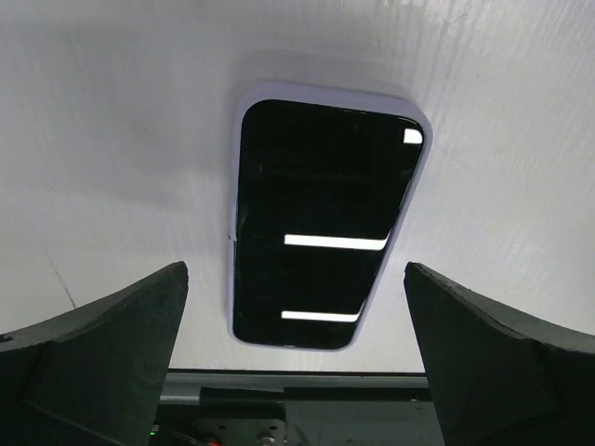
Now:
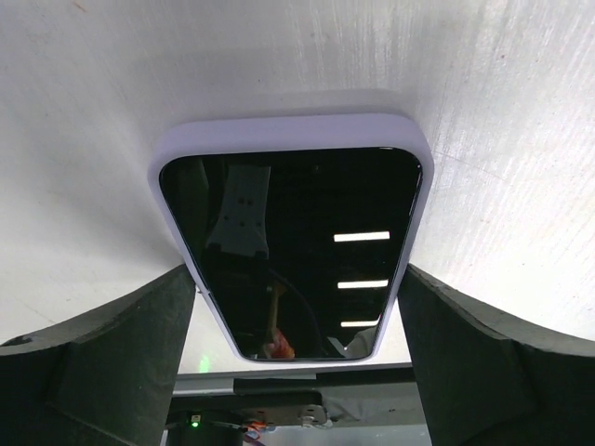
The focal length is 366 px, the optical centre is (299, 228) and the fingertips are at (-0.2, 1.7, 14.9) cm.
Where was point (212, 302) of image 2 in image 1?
[233, 256]
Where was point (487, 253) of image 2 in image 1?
[455, 241]
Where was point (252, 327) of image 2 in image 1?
[257, 293]
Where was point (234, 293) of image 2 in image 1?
[255, 247]
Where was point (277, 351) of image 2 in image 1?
[269, 332]
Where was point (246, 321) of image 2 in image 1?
[255, 283]
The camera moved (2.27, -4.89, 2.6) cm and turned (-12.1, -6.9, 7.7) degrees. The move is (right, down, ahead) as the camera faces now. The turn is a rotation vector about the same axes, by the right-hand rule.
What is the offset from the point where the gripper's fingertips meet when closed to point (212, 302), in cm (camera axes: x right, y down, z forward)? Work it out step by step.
Same point in image 1: (233, 256)
Lens distortion: small
With the camera's turn undone = (233, 256) rotated by (12.1, 6.9, -7.7) degrees = (277, 184)
Disparity in y = 184 - 302 = -118 px
Pixels from centre = 184 - 228 = -44 px
Depth = (focal length * move down - pixels from centre * move ahead) / disparity = (366 * (-4.89) - (-44) * 2.6) / (-118) = (-1789.74 - (-114.4)) / (-118) = -1675.34 / (-118) = 14.2 cm
Right of the camera = (x - centre x) * depth / focal length = (212 - 299) * 14.2 / 366 = -3.4 cm
Down from the camera = (y - centre y) * depth / focal length = (302 - 228) * 14.2 / 366 = 2.9 cm
Offset = (right, down, depth) - fingertips = (-3.4, 2.9, 14.2) - (-0.2, 1.7, 14.9) = (-3.2, 1.2, -0.7) cm
Would the fingertips close on that exact spot? maybe
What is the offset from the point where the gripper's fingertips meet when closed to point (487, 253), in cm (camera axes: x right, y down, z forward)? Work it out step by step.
Same point in image 1: (455, 241)
Lens distortion: small
With the camera's turn undone = (455, 241) rotated by (12.1, 6.9, -7.7) degrees = (509, 135)
Disparity in y = 135 - 253 = -118 px
Pixels from centre = 135 - 228 = -93 px
Depth = (focal length * move down - pixels from centre * move ahead) / disparity = (366 * (-4.89) - (-93) * 2.6) / (-118) = (-1789.74 - (-241.8)) / (-118) = -1547.94 / (-118) = 13.1 cm
Right of the camera = (x - centre x) * depth / focal length = (487 - 299) * 13.1 / 366 = 6.7 cm
Down from the camera = (y - centre y) * depth / focal length = (253 - 228) * 13.1 / 366 = 0.9 cm
Offset = (right, down, depth) - fingertips = (6.7, 0.9, 13.1) - (-0.2, 1.7, 14.9) = (6.9, -0.8, -1.8) cm
Would the fingertips close on that exact spot? no
